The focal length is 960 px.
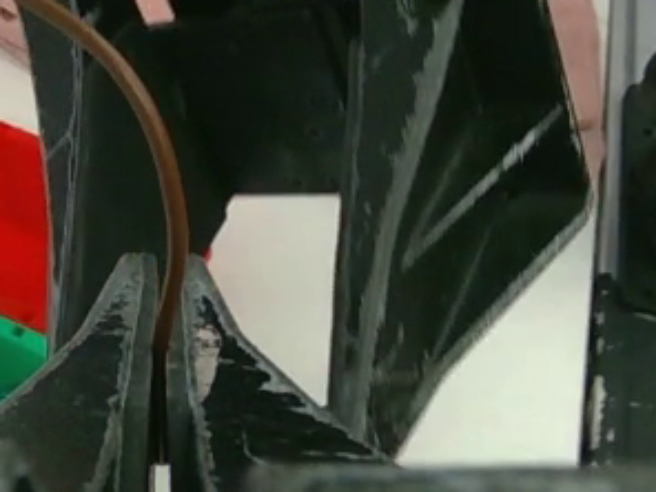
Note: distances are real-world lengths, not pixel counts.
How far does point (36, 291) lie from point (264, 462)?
555 mm

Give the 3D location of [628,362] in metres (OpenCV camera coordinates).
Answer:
(0.176, 0.068, 0.618)

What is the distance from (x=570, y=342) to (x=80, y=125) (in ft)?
1.577

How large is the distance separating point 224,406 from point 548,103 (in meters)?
0.119

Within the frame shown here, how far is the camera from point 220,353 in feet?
0.329

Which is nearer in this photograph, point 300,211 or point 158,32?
point 158,32

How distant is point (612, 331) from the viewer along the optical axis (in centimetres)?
63.0

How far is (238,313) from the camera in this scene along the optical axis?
609mm

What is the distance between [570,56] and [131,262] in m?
0.673

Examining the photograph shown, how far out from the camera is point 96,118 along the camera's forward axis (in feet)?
0.633

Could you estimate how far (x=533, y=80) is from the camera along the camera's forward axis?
18.4 cm

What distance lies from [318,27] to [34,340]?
13.62 inches

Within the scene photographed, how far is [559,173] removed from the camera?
0.639 feet

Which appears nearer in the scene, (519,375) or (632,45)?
(519,375)

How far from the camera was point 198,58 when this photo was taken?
213 millimetres

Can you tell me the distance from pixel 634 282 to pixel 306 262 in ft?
0.675

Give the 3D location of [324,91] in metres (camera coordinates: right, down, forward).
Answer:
(-0.001, -0.034, 0.211)

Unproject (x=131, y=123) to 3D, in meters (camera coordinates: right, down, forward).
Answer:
(-0.042, -0.026, 0.200)

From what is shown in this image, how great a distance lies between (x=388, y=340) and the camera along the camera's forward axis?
16.3 cm

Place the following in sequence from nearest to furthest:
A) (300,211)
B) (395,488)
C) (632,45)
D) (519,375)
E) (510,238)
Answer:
(395,488) → (510,238) → (519,375) → (300,211) → (632,45)

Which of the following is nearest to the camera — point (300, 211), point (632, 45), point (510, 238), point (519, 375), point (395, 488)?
point (395, 488)

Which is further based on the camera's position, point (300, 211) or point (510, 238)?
point (300, 211)

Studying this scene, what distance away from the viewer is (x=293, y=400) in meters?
0.091
